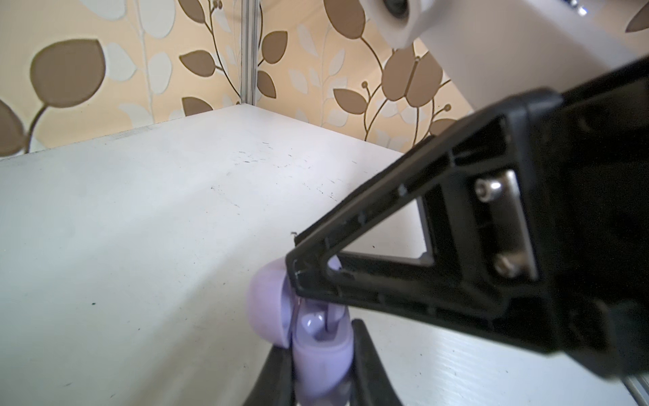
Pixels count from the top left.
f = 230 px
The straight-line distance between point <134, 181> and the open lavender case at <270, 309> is 32.5 centimeters.
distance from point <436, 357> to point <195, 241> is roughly 25.1 centimeters
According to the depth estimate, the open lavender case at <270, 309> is 7.3 centimeters from the camera.
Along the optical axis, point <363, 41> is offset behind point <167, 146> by 21.5 centimeters.
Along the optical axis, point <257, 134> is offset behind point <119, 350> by 36.4 centimeters.
